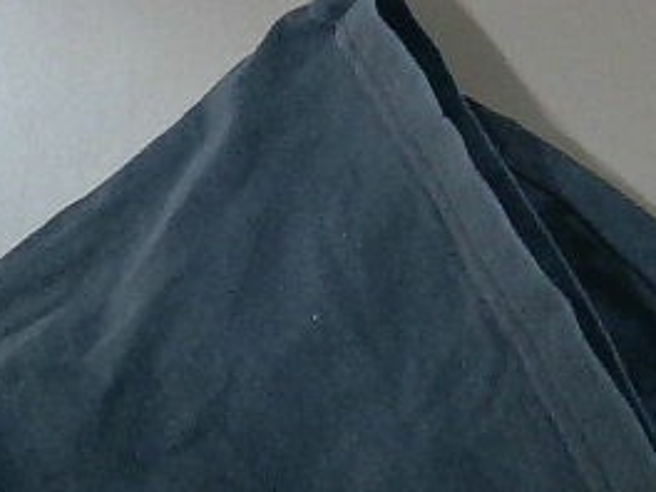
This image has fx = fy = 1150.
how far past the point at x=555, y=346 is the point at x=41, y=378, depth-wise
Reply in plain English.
Approximately 5.9 cm.

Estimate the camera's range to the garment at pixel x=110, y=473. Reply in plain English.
30.6 cm or so.

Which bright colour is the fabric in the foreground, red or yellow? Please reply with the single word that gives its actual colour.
Blue-grey.

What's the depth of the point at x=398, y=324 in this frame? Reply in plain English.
28.5 cm or so.

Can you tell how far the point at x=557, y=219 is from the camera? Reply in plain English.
About 28.2 cm from the camera.

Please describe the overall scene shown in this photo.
A piece of dark blue-grey fabric rises to a peak near the top of the view, with soft creases running down it. A stitched hem runs along its right side, and more dark fabric is visible behind that edge. The background is a plain, pale surface with some shadow at the upper right.

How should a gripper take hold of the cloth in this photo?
It should pinch the cloth gently near its raised peak and lift slowly, so that the fabric does not slip or bunch up.

